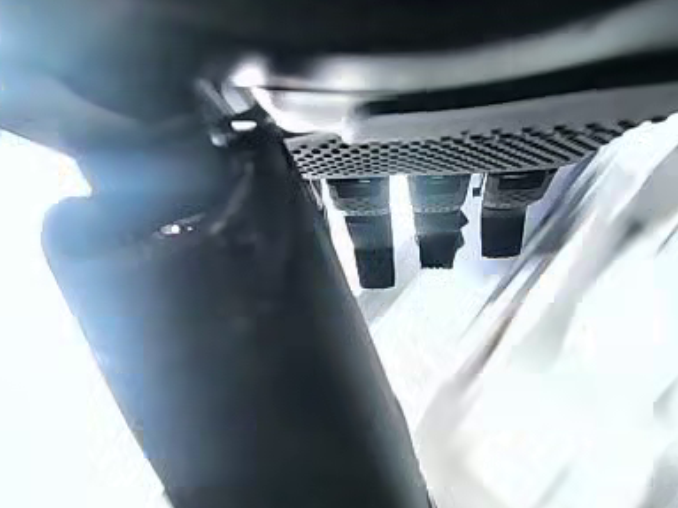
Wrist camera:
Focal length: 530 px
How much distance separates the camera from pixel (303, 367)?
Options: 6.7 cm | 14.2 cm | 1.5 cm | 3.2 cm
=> 6.7 cm
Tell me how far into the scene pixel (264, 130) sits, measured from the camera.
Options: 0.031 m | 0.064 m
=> 0.064 m
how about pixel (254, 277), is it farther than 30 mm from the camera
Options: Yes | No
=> Yes
